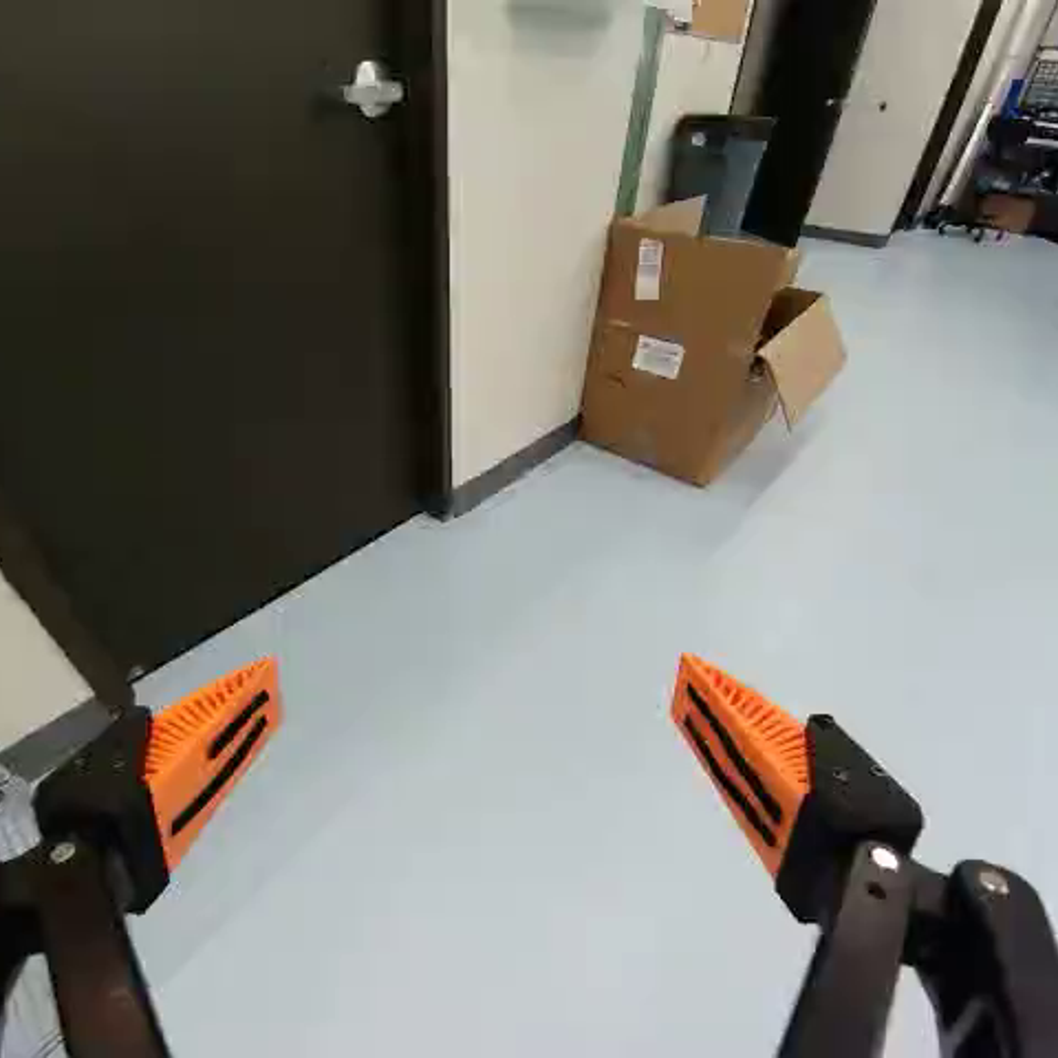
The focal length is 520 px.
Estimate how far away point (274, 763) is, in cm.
100.3
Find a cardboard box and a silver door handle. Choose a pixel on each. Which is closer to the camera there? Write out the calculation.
Cardboard box: pixel (706, 342), depth ≈ 142.5 cm
Silver door handle: pixel (373, 93), depth ≈ 86.5 cm
Depths: 86.5 < 142.5
Answer: silver door handle
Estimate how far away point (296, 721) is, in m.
1.064
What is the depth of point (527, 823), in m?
0.921
